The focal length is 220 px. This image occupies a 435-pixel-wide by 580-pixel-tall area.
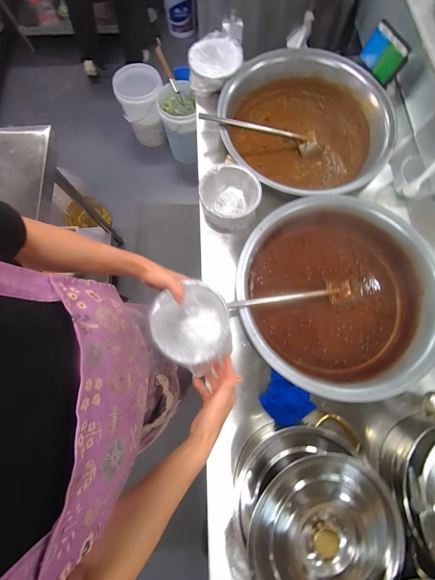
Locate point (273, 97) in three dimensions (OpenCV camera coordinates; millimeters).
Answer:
(260, -889, 1006)

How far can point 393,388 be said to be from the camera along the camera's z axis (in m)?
0.572

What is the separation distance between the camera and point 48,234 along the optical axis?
36.2 cm

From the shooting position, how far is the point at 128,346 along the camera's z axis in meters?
0.283

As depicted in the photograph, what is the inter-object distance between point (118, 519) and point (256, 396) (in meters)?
0.384

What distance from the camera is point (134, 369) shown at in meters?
0.293

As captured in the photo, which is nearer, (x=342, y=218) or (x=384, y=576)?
(x=384, y=576)

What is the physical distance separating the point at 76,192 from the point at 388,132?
1330 millimetres

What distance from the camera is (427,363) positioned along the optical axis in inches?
23.20

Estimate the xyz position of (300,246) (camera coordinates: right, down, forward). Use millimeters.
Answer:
(299, -158, 785)

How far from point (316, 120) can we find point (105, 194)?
1.509m

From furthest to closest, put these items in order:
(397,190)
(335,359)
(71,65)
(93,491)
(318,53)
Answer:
1. (71,65)
2. (318,53)
3. (397,190)
4. (335,359)
5. (93,491)

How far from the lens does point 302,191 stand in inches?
29.39

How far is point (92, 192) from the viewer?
1719mm

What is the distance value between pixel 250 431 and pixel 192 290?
0.402 metres

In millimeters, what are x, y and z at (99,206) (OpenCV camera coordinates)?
(-825, -583, 1523)

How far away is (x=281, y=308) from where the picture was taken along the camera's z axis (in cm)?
68.6

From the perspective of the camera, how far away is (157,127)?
5.251 ft

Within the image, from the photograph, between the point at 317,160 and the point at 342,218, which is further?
the point at 317,160

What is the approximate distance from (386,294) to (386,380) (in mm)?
306

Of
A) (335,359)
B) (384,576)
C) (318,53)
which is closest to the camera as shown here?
(384,576)

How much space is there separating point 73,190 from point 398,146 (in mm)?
1455

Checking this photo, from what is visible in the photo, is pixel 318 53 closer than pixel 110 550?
No
